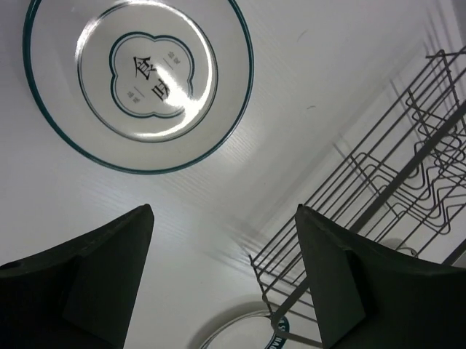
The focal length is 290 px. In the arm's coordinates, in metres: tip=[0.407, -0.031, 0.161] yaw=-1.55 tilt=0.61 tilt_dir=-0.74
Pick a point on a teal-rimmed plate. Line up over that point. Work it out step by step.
Teal-rimmed plate: pixel (141, 83)
Spot straight below the gripper: (160, 134)
Error right in the image ≈ -0.010 m
Error up in the image ≈ 0.047 m
Image right, in the arm's axes = (cos(yaw), sin(yaw)) = (cos(-1.55), sin(-1.55)) = (0.021, -1.000)
Image up, in the arm's axes = (-sin(yaw), cos(yaw)) = (1.000, 0.021)
Move = error right × image right + error up × image up = -0.010 × (0.021, -1.000) + 0.047 × (1.000, 0.021) = (0.047, 0.011) m
New position = tip + move = (0.407, -0.031) + (0.047, 0.011) = (0.454, -0.020) m
Distance to move = √(0.047² + 0.011²) = 0.048 m
Lined up before the move (within 0.02 m)? 0.048 ≥ 0.02, so no
